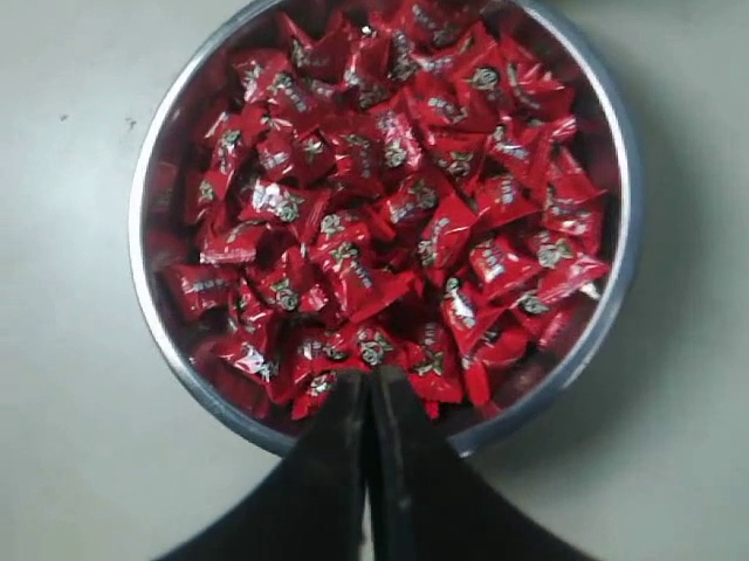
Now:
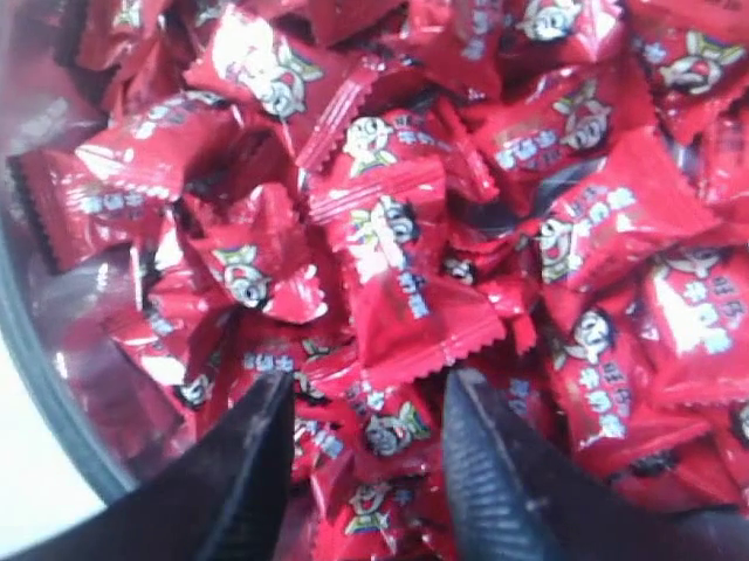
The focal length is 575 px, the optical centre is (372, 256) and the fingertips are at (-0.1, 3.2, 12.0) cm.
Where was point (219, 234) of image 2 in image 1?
[270, 278]
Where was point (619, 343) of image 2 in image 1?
[464, 286]
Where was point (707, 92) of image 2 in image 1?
[469, 174]
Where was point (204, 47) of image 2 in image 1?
[245, 202]
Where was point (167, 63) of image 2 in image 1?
[228, 214]
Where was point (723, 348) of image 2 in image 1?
[502, 272]
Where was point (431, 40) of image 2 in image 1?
[348, 174]
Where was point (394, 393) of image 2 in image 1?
[368, 328]
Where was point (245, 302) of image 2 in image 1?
[288, 307]
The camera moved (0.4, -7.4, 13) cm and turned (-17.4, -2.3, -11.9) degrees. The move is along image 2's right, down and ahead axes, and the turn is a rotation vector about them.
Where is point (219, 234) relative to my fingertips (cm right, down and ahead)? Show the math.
In image 1: (270, 278)
Lens distortion: small
Corrected for the turn = (270, 278) rotated by (17.4, 2.3, 11.9) degrees = (306, 81)
Disparity in y = 81 − 234 = -153 px
Pixels from centre = 81 − 256 = -175 px
Depth = (focal length × move down − pixels from centre × move ahead) ÷ disparity = (575 × (-7.4) − (-175) × 13) ÷ (-153) = (-4255 − (-2275)) ÷ (-153) = -1980 ÷ (-153) = 12.9 cm
Right of the camera = (x − centre x) × depth ÷ focal length = (219 − 372) × 12.9 ÷ 575 = -3.4 cm
Down from the camera = (y − centre y) × depth ÷ focal length = (234 − 256) × 12.9 ÷ 575 = -0.5 cm
Offset = (right, down, depth) − fingertips = (-3.4, -0.5, 12.9) − (-0.1, 3.2, 12.0) = (-3.3, -3.7, 0.9) cm
Between the fingers? no
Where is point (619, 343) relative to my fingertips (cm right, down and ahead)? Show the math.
In image 1: (464, 286)
Lens distortion: small
Corrected for the turn = (464, 286) rotated by (17.4, 2.3, 11.9) degrees = (501, 131)
Disparity in y = 131 − 343 = -212 px
Pixels from centre = 131 − 256 = -125 px
Depth = (focal length × move down − pixels from centre × move ahead) ÷ disparity = (575 × (-7.4) − (-125) × 13) ÷ (-212) = (-4255 − (-1625)) ÷ (-212) = -2630 ÷ (-212) = 12.4 cm
Right of the camera = (x − centre x) × depth ÷ focal length = (619 − 372) × 12.4 ÷ 575 = 5.3 cm
Down from the camera = (y − centre y) × depth ÷ focal length = (343 − 256) × 12.4 ÷ 575 = 1.9 cm
Offset = (right, down, depth) − fingertips = (5.3, 1.9, 12.4) − (-0.1, 3.2, 12.0) = (5.4, -1.3, 0.4) cm
Between the fingers? no
